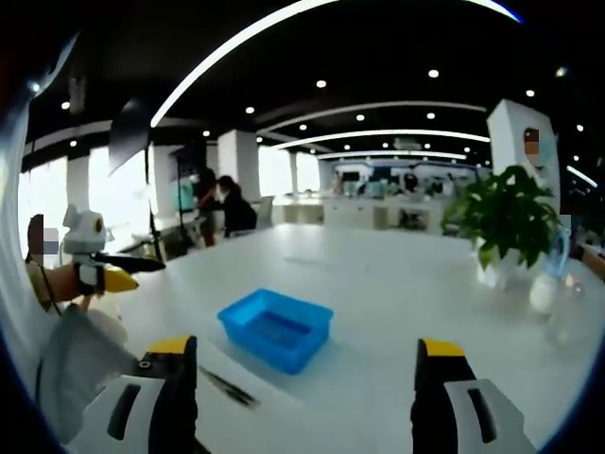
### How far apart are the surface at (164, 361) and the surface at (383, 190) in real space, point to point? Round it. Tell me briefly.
Around 533 cm, point to point.

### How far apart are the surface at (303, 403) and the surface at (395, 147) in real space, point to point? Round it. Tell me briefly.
Around 557 cm, point to point.

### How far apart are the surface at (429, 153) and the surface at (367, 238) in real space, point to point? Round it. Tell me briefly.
Around 490 cm, point to point.

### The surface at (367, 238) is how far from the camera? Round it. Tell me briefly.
Estimated at 93 cm.

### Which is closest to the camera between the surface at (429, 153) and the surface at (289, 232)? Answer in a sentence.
Pretty sure it's the surface at (289, 232).

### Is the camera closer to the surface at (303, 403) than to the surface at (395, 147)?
yes

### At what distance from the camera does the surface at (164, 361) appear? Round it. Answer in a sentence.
The depth is 6 cm.

